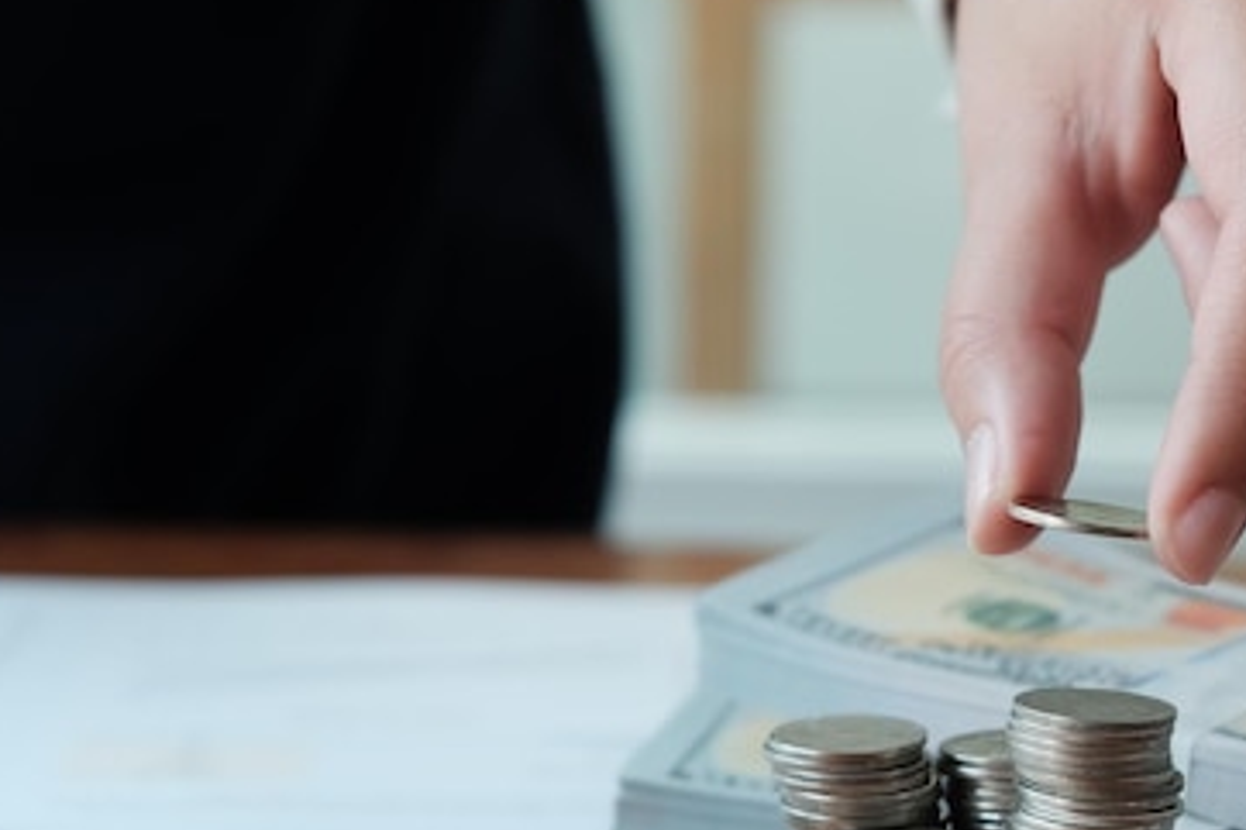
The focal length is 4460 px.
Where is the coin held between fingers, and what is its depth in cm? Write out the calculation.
Position in the image: (1079, 518)
Endpoints: (1006, 504), (1144, 525)
Apparent size = sqrt((1144 - 1006)**2 + (525 - 504)**2) = 140 px
True size ~ 1.9 cm
Distance = focal length * true size / apparent size = 4460 * 1.9 / 140 = 60.5 cm
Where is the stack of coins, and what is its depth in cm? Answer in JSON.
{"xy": [834, 807], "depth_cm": 59.2}
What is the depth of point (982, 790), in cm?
59.9
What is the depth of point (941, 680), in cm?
66.9
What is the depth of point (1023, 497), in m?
0.62
